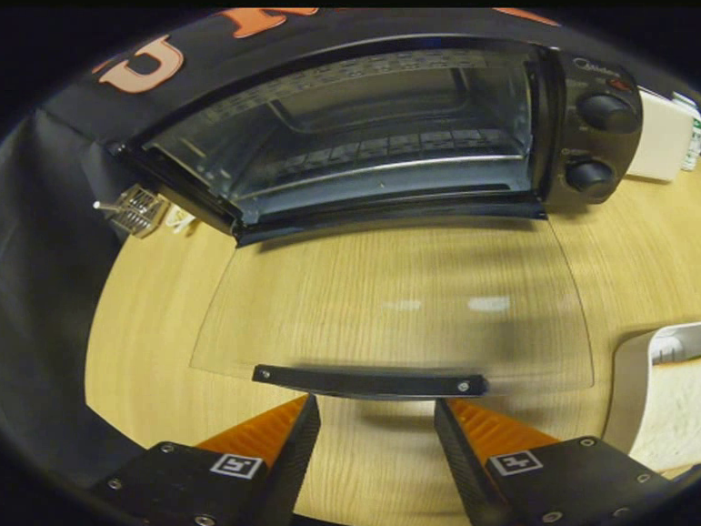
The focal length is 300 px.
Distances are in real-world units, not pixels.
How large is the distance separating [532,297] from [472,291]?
4.7cm

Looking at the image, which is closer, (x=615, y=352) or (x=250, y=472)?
(x=250, y=472)

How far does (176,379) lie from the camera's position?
30.0 cm

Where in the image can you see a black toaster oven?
(368, 131)

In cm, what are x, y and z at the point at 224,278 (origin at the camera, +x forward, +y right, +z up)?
(33.3, -15.1, -1.8)

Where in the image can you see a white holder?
(636, 369)

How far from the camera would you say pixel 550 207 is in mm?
209

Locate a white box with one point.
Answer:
(665, 136)

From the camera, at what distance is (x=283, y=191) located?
1.015 feet

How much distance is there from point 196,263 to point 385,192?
285 millimetres

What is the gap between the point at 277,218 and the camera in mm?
300

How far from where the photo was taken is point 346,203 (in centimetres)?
26.8

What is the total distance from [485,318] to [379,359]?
88 millimetres

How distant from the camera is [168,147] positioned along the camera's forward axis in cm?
21.7

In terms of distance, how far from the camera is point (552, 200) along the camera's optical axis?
187 mm

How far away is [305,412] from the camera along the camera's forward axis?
122 mm

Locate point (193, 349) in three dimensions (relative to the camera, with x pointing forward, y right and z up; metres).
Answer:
(0.306, -0.190, -0.111)

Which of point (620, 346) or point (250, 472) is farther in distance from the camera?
point (620, 346)

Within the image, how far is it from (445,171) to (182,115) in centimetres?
22.7

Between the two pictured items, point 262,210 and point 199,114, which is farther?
point 262,210
